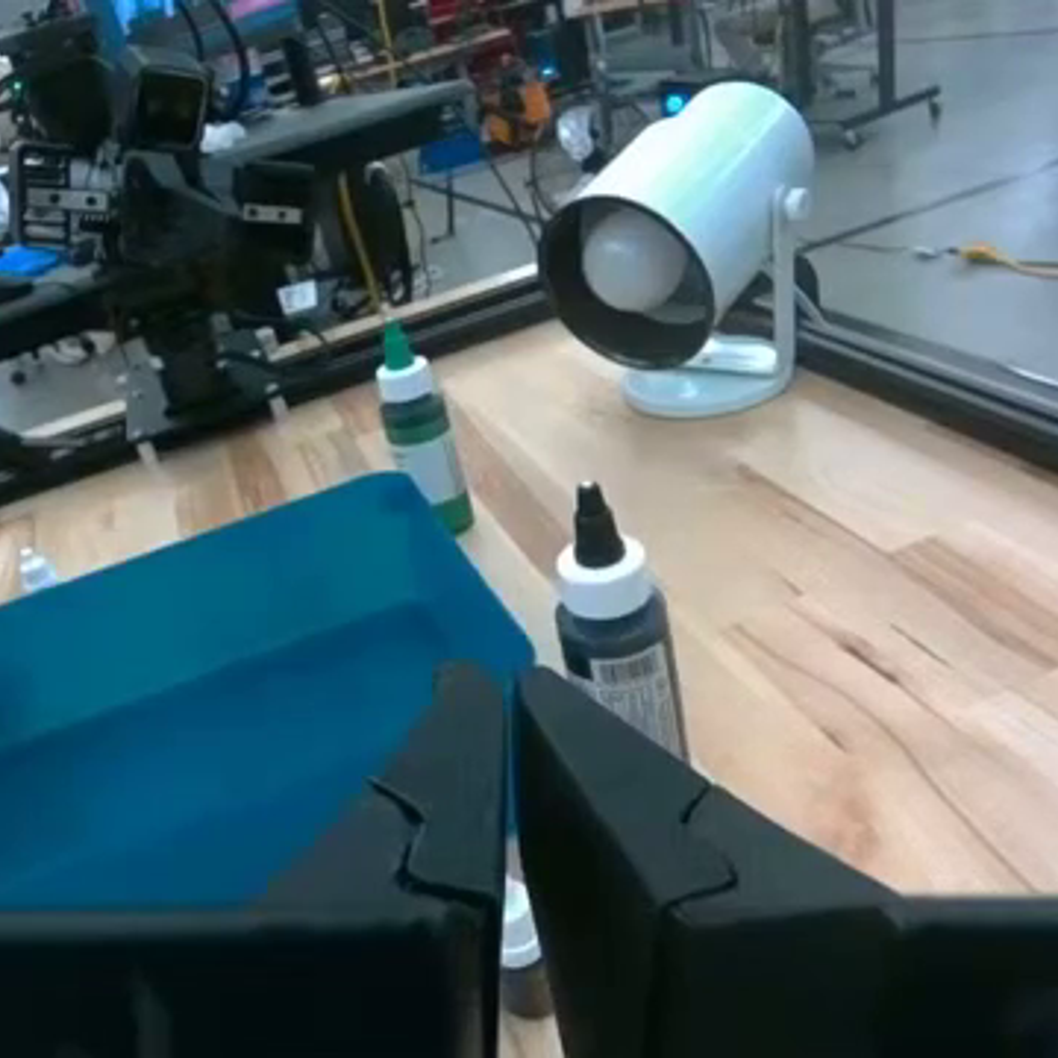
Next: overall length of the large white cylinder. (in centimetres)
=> Based on the photo, the length of the large white cylinder is estimated at 18.3 cm.
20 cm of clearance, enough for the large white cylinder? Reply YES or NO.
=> YES
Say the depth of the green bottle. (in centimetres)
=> The green bottle is at a depth of 48.9 cm.
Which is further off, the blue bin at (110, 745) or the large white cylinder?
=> Given the blue bin at (110, 745) and the large white cylinder, the farther one from the lens is the large white cylinder.
